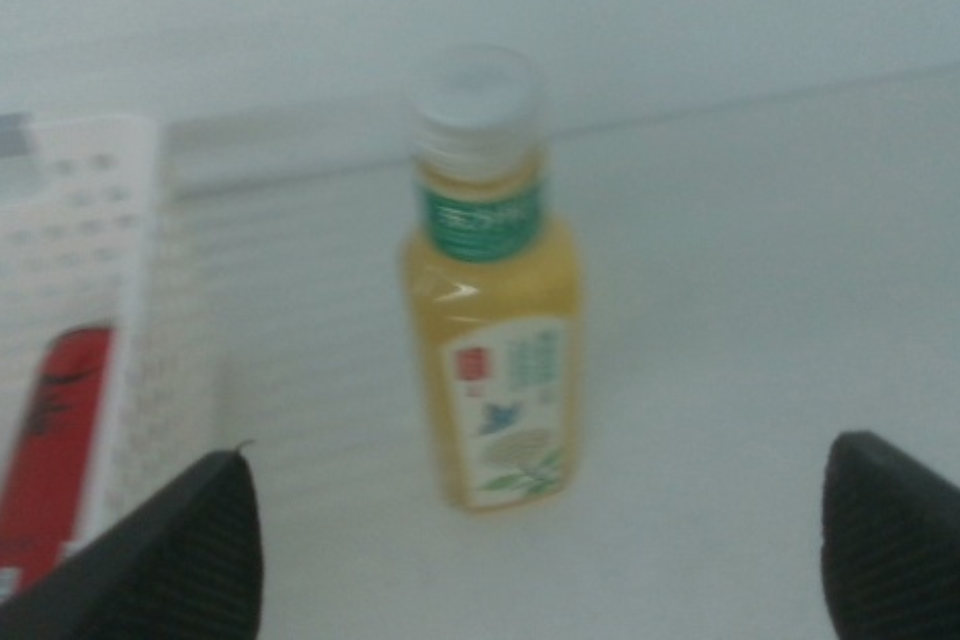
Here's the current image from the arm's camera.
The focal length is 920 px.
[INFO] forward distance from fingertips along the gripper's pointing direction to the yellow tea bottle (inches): 6.9
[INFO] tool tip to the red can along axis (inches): 8.2
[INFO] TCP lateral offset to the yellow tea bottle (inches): left by 0.4
